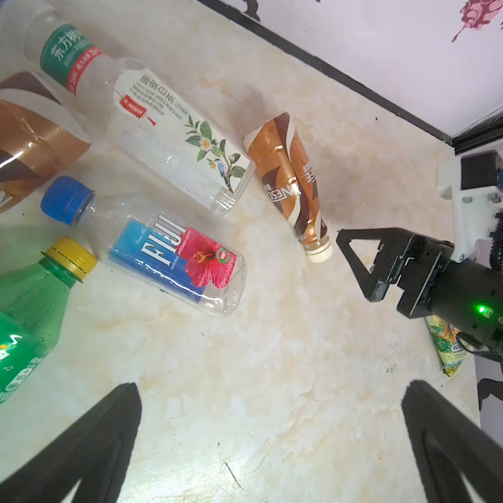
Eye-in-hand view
If the white label at pixel (x=194, y=147) were in the middle of the frame, which direction, right or left, would the camera turn to put the green-and-red label at pixel (x=68, y=53) there instead? Left
If the arms must not cross, with one working from the image's left and the other from its right, which object goes to the right arm, the blue cap at pixel (x=68, y=194) or the white label at pixel (x=194, y=147)? The white label
Looking through the wrist camera, on which side of the gripper would you not find the blue cap at pixel (x=68, y=194): left or right? Right
